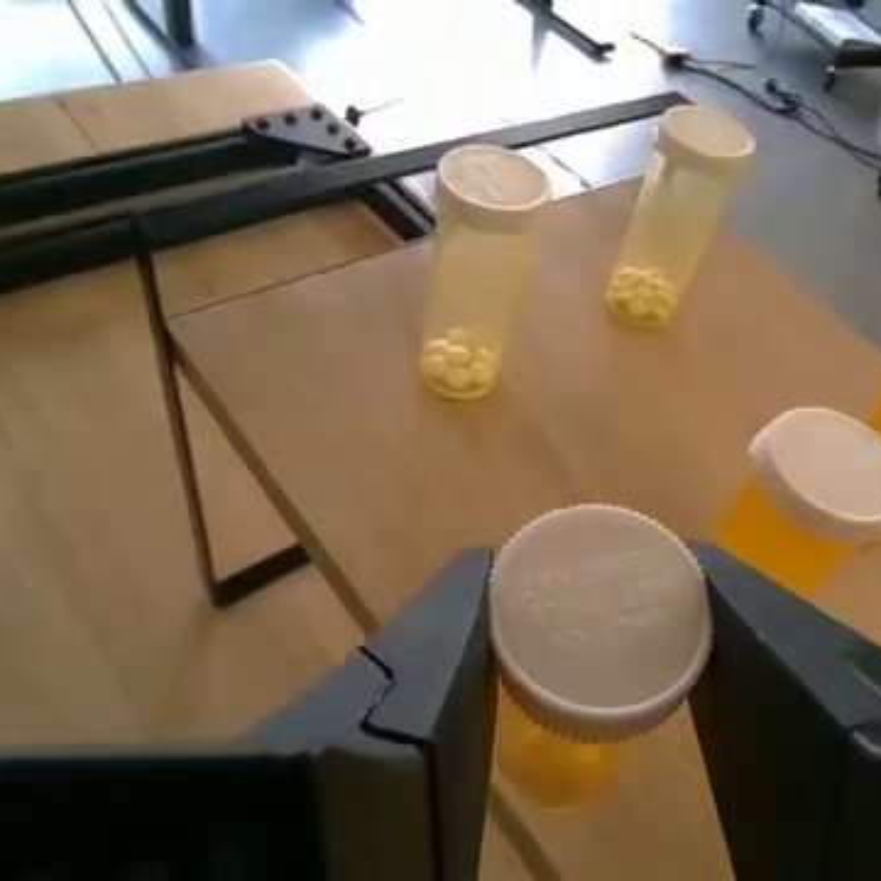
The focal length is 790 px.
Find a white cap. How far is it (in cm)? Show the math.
Position in the image: (603, 625)
Opposite edges: (600, 505), (600, 740)
Size in pixels = 740 − 505 = 235 px
Real size ≈ 2.6 cm
Distance from the camera = focal length × real size / size in pixels = 790 × 2.6 / 235 = 8.7 cm
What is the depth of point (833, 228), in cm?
228.3
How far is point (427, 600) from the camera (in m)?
0.086
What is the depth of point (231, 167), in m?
0.492
